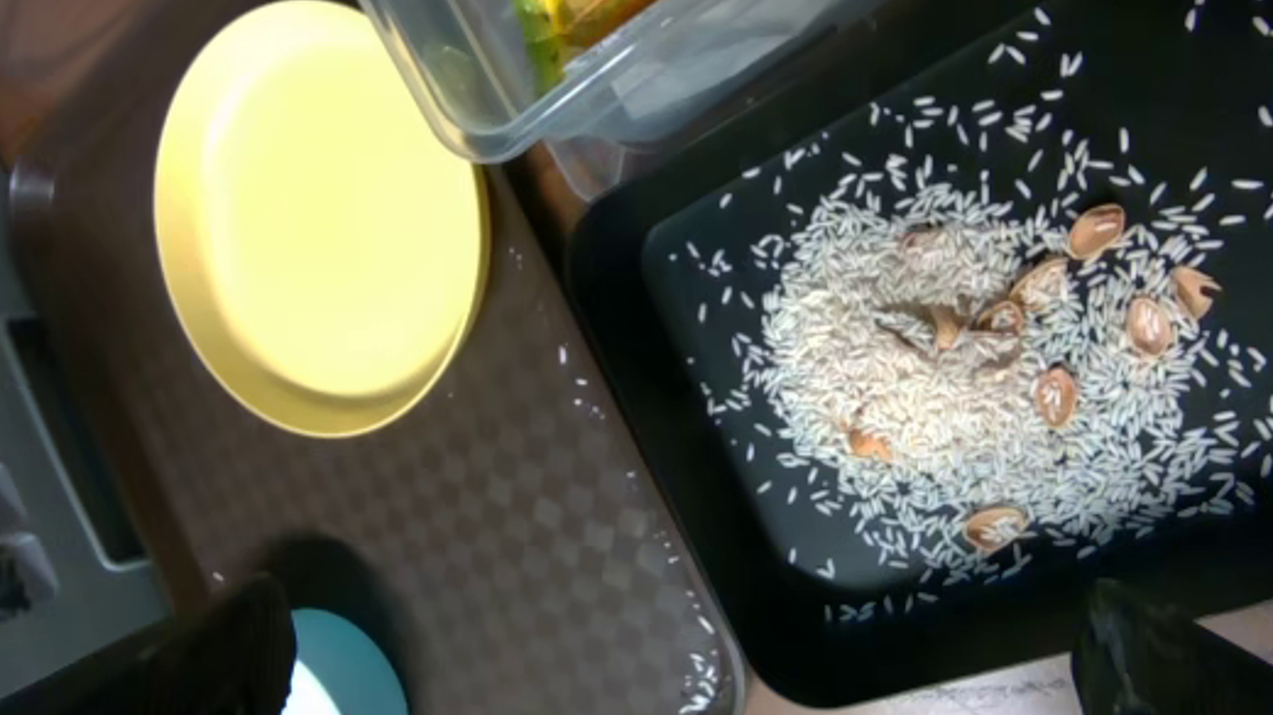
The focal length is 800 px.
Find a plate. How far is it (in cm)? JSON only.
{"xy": [319, 204], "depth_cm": 35.7}
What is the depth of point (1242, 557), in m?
0.234
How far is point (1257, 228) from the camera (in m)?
0.227
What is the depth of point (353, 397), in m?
0.364
